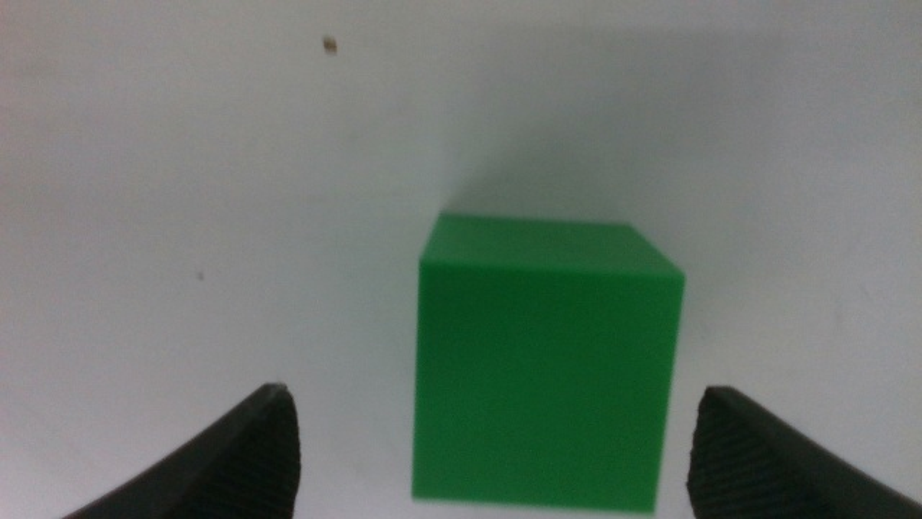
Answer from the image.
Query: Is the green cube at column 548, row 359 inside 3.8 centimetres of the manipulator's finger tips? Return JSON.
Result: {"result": true}
